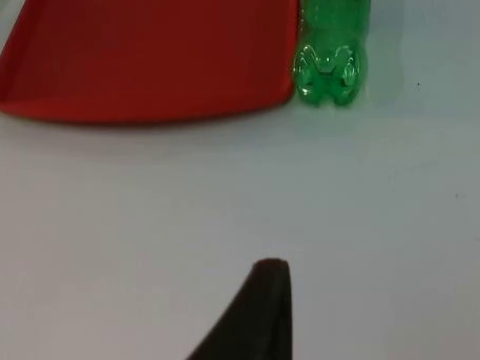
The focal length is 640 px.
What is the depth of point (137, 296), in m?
0.419
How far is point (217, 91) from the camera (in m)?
0.533
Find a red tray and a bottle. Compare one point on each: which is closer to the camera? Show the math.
Red tray: pixel (158, 16), depth: about 59.9 cm
Bottle: pixel (331, 60), depth: about 48.1 cm
Comparison: 48.1 < 59.9
Closer to the camera: bottle
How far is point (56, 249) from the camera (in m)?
0.446
